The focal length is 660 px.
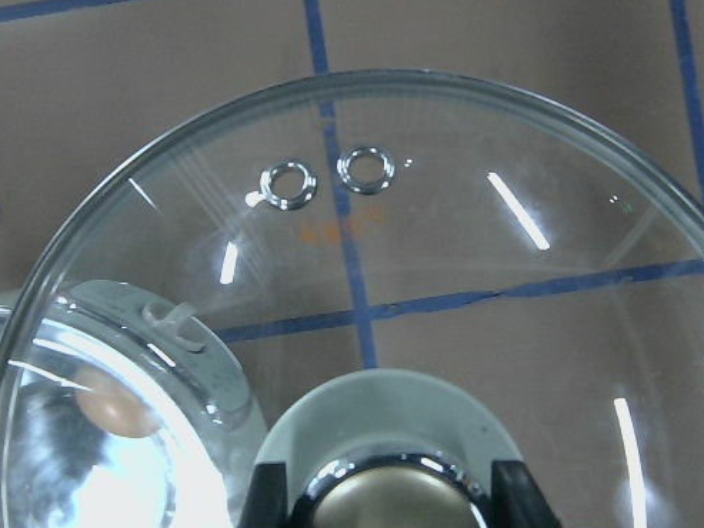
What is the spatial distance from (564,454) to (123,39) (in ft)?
1.32

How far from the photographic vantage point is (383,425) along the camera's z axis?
0.15 metres

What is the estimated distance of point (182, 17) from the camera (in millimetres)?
436

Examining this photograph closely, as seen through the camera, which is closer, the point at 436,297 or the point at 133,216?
the point at 133,216

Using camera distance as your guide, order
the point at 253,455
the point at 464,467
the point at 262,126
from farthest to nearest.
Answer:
the point at 253,455, the point at 262,126, the point at 464,467

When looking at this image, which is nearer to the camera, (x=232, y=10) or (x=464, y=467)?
(x=464, y=467)

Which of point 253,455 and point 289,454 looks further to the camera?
point 253,455

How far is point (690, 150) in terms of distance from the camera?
0.43 m

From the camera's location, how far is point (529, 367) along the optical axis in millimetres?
439

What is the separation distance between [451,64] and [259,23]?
0.13m

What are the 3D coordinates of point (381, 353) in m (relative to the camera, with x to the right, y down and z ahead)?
(0.020, 0.059, 0.439)

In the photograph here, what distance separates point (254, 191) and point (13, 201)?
0.917 feet

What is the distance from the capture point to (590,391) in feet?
1.43

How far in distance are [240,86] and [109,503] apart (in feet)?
0.87

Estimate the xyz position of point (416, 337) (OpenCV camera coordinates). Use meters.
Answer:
(0.043, 0.049, 0.440)

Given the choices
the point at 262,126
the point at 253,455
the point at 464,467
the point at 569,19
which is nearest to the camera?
the point at 464,467

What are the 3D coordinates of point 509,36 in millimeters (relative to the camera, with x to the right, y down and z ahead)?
(103, -149, 431)

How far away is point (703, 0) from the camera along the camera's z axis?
0.43 meters

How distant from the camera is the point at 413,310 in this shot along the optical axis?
17.30 inches

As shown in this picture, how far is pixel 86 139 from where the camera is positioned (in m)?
0.44

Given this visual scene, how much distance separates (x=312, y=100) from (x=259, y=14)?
25.4cm

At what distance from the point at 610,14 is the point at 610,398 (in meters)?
0.25

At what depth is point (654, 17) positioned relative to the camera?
1.405 ft
